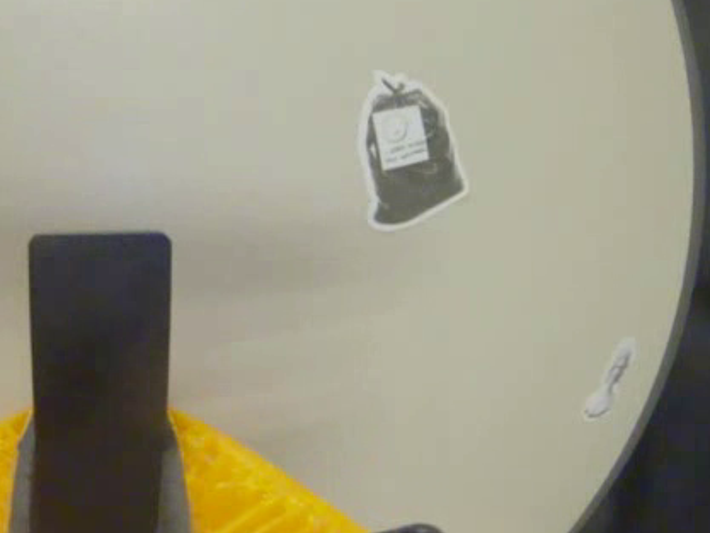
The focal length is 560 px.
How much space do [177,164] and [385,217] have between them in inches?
2.49

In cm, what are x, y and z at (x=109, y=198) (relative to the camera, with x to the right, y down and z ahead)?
(-6.0, -1.9, 12.7)

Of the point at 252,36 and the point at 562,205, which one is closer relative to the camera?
the point at 252,36

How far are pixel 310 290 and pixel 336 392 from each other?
0.132 ft

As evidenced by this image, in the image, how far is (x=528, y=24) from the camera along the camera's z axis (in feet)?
0.618

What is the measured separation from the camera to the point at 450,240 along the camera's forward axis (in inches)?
7.08

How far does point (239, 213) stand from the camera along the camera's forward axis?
0.145m

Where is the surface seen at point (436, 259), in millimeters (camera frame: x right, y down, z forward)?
(26, -2, 179)

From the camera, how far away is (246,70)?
13.9 cm

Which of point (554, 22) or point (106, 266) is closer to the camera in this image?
point (106, 266)

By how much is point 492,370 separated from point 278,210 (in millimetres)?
112

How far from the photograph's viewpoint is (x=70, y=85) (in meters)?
0.117

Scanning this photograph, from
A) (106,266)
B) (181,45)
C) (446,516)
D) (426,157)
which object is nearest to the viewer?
(106,266)

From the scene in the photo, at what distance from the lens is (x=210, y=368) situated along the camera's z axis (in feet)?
0.493

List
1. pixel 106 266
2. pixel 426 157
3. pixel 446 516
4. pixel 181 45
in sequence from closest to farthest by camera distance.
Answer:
pixel 106 266 → pixel 181 45 → pixel 426 157 → pixel 446 516

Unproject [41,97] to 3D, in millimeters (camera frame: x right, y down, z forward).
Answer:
(-74, -47, 114)

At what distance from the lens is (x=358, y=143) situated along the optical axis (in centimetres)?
15.6

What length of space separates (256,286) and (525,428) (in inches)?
5.91

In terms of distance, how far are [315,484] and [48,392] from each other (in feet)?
0.355

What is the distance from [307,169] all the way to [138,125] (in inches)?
1.89

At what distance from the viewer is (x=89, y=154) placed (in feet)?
0.401

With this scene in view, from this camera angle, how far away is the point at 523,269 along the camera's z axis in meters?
0.202
